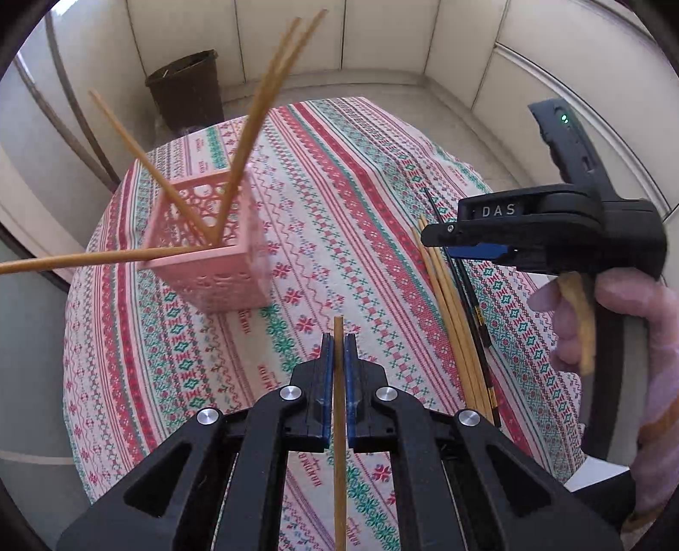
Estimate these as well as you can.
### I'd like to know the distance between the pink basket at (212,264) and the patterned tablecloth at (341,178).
19.6cm

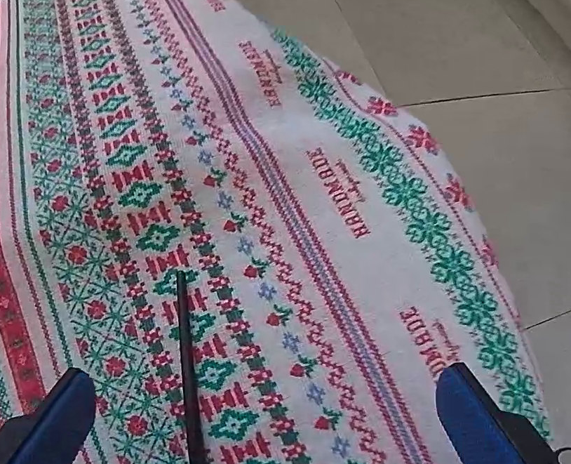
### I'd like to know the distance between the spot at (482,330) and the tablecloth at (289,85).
13.2cm

